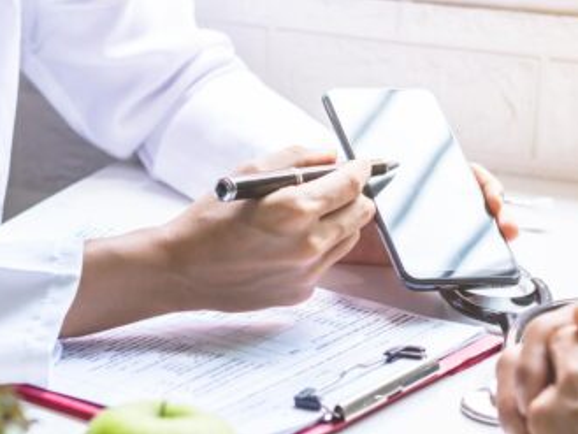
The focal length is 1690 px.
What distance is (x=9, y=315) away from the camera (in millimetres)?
1255

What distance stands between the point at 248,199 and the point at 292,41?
0.73m

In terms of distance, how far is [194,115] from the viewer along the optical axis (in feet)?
5.79

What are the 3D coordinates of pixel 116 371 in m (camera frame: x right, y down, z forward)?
(-0.12, 0.11, 1.22)

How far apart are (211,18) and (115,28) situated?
0.78ft

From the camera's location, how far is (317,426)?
3.76 feet

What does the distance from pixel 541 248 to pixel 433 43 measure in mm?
395

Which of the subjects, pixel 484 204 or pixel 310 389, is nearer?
pixel 310 389

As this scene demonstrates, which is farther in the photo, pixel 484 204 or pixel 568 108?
pixel 568 108

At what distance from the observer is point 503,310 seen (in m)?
1.37

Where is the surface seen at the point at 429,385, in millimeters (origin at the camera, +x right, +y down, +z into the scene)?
(103, 123, 1242)

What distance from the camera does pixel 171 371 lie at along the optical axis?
4.01ft

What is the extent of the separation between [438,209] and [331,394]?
12.2 inches

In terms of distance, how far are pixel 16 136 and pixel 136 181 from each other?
357 mm

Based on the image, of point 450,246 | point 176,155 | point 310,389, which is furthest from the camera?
point 176,155

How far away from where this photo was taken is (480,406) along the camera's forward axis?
46.8 inches

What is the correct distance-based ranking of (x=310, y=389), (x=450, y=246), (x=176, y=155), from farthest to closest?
(x=176, y=155), (x=450, y=246), (x=310, y=389)

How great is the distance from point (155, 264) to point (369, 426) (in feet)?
0.78

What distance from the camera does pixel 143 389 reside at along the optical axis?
1.18m

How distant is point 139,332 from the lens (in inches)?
51.4

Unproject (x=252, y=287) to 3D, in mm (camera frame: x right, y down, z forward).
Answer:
(-29, 55, 1318)

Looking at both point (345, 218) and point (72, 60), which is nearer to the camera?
point (345, 218)

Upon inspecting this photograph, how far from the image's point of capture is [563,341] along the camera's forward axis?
1030 mm
